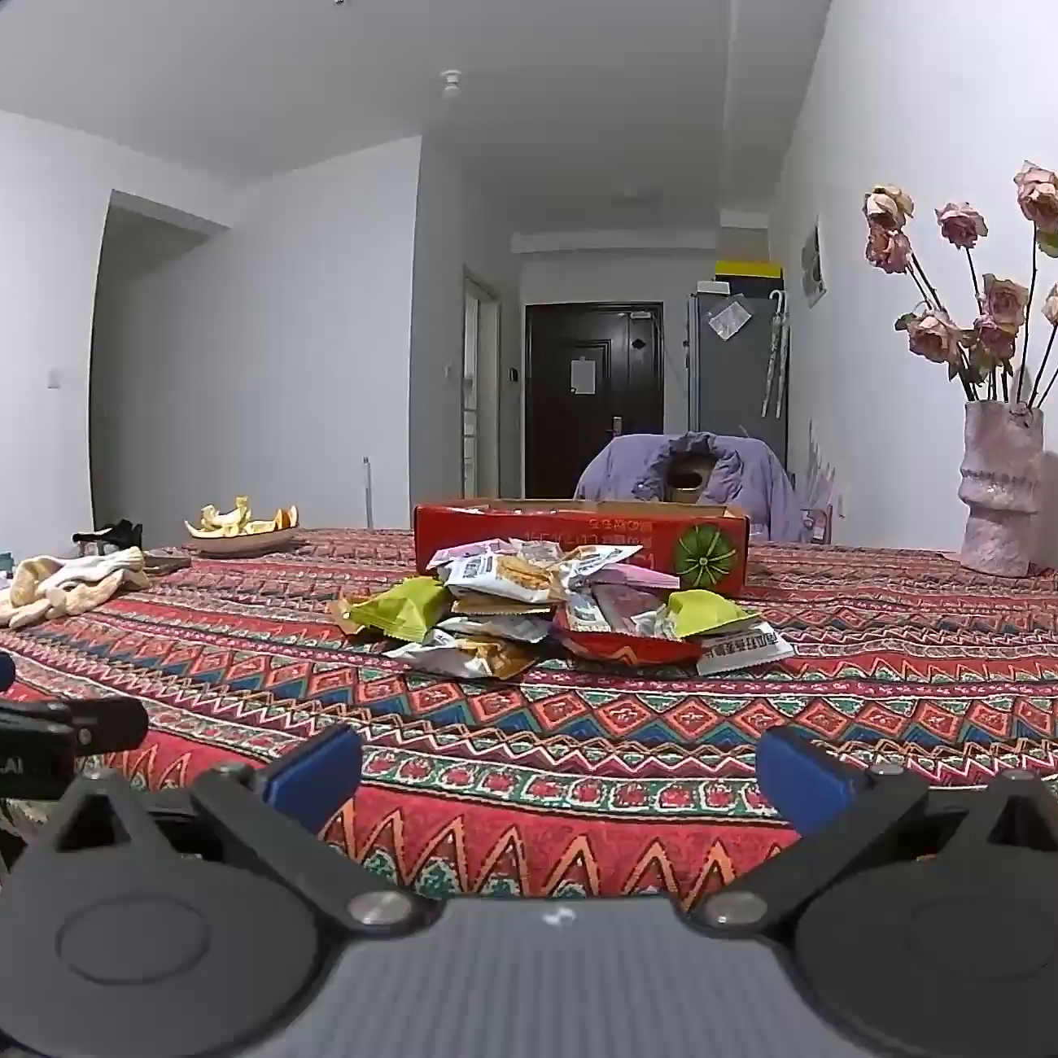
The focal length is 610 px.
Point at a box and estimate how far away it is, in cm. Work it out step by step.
Pixel: (701, 545)
Edges: (413, 526), (746, 551)
Span in the image = sqrt((746 - 413)^2 + (551 - 526)^2) = 334 px
Physical span ≈ 32.2 cm
Distance from the camera = focal length * physical span / span in the image = 610 * 32.2 / 334 = 58.8 cm
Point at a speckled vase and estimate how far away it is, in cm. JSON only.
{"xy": [1004, 435], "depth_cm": 62.1}
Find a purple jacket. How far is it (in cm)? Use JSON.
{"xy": [746, 475], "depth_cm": 142.5}
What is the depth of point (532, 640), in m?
0.389
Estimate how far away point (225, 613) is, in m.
0.494
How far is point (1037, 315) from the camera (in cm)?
62.2
